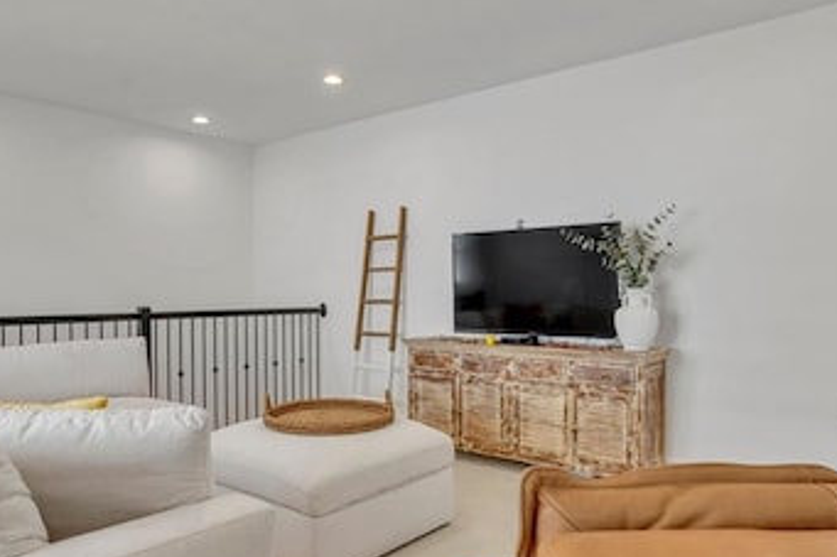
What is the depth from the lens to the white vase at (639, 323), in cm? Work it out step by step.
Edges: (636, 287), (636, 351)
True size parallel to the image plane ≈ 37.1 cm
Size in pixels = 351 - 287 = 64 px
Focal length ≈ 630 px
Depth = focal length * true size / size in pixels = 630 * 37.1 / 64 = 365.2 cm
